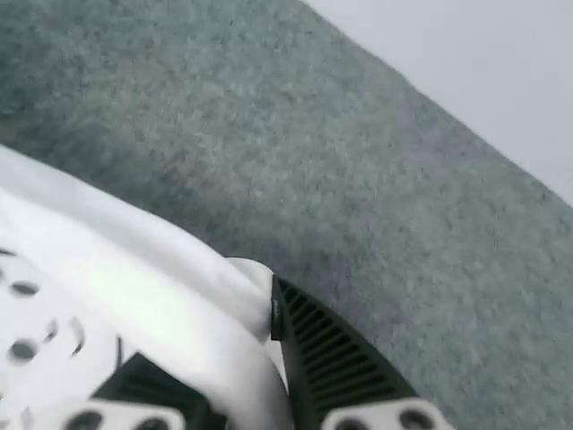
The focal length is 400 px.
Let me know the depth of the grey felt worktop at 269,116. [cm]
about 30.0 cm
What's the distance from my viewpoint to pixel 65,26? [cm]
about 25.5 cm
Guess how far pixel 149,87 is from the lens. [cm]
about 26.7 cm
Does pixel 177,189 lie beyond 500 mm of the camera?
no
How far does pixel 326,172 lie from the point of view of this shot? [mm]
about 307 mm
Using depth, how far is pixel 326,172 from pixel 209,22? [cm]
about 14.1 cm
